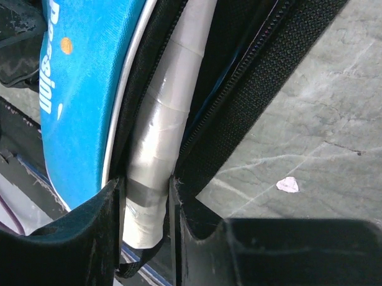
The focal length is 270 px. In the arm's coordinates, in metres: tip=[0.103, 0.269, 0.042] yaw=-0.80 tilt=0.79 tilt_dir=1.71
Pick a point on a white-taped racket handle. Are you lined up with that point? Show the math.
White-taped racket handle: pixel (166, 124)
Going straight down, the gripper lands at: (149, 181)
Offset right in the picture ≈ 0.014 m
Offset up in the picture ≈ 0.038 m
Picture right, in the arm's axes = (cos(yaw), sin(yaw)) = (cos(-0.80), sin(-0.80)) = (0.697, -0.717)
Picture up, in the arm's axes = (-sin(yaw), cos(yaw)) = (0.717, 0.697)
Move = offset right * picture right + offset up * picture up = 0.014 * (0.697, -0.717) + 0.038 * (0.717, 0.697) = (0.037, 0.016) m
New position = tip + move = (0.103, 0.269) + (0.037, 0.016) = (0.140, 0.285) m
Distance to move = sqrt(0.037^2 + 0.016^2) = 0.040 m
Lined up (within 0.02 m)? 0.040 >= 0.02, so no
